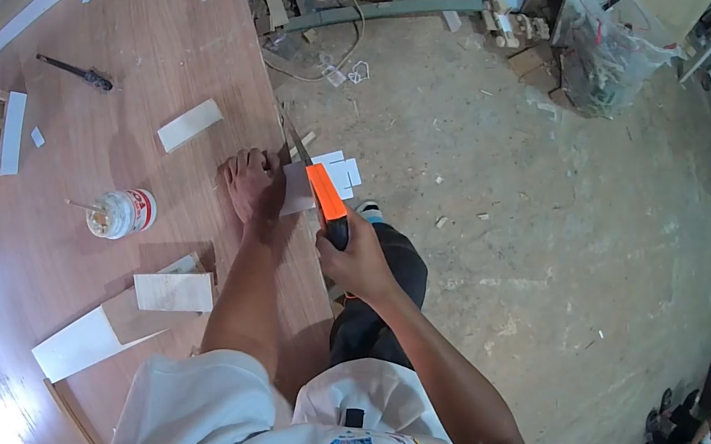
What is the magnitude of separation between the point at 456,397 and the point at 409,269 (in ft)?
1.292

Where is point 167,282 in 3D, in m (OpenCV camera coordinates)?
(-0.322, 0.099, 0.525)

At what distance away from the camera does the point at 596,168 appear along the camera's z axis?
1.436 meters

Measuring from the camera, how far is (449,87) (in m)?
1.330

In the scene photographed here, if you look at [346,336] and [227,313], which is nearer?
[227,313]

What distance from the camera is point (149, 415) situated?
18.3 centimetres

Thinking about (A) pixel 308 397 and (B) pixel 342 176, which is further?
(B) pixel 342 176

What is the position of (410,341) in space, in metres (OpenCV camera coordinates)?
(0.065, 0.135, 0.376)

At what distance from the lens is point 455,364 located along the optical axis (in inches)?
14.02

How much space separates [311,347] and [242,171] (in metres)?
0.343

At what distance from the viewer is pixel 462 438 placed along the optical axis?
0.344 metres

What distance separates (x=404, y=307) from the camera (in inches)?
14.80

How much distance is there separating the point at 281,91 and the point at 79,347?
3.758 ft

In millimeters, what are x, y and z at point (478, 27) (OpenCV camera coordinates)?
(563, -874, 1292)

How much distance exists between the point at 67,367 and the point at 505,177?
167.7 cm

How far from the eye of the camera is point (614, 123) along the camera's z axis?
4.547 ft

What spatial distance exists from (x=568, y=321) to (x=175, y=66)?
194.0cm

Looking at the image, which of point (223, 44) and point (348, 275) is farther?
point (223, 44)

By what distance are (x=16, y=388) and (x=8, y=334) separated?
20.8cm

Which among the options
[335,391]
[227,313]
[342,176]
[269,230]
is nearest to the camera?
[227,313]

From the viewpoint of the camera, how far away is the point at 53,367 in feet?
1.824

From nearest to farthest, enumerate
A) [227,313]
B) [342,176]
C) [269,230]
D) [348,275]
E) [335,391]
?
[227,313], [348,275], [335,391], [269,230], [342,176]

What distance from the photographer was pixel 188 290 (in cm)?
53.0
